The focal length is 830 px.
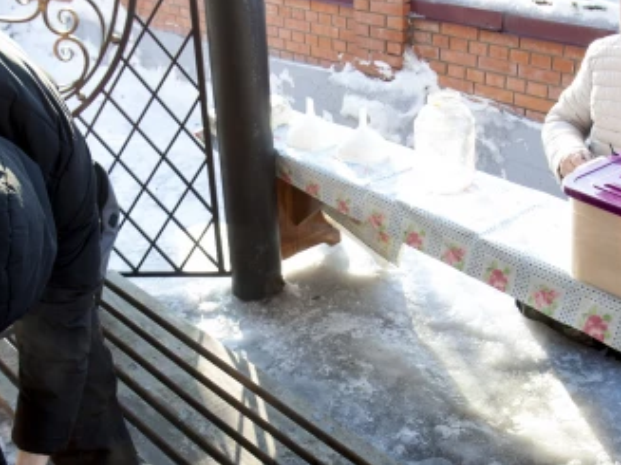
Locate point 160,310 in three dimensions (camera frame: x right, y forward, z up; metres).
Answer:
(-0.60, 3.26, -0.31)

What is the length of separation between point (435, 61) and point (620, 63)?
7.58 ft

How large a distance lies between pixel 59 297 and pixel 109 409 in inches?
24.7

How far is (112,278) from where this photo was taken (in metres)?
3.56

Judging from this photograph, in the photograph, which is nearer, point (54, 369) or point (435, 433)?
point (54, 369)

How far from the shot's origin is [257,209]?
3.51 meters

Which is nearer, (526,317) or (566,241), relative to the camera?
(566,241)

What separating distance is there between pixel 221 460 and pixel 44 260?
134cm

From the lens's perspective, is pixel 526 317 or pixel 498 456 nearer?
pixel 498 456

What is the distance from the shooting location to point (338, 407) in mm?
2983

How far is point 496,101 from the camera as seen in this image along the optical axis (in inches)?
190

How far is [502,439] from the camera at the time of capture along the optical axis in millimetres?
2805

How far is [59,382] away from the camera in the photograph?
1.72m

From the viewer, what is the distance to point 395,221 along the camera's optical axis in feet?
9.96

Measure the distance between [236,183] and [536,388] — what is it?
4.74ft

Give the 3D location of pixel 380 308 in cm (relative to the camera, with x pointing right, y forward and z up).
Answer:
(31, 360, -33)

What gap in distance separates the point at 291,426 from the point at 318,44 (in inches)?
145

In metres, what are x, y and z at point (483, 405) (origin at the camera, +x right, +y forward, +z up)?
(0.62, 2.97, -0.63)

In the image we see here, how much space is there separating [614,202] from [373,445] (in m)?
1.02

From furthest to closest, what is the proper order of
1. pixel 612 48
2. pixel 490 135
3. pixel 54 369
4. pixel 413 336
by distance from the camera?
pixel 490 135 → pixel 413 336 → pixel 612 48 → pixel 54 369

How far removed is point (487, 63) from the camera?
15.7 feet

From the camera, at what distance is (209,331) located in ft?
11.4

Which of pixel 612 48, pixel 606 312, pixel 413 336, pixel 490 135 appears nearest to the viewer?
pixel 606 312
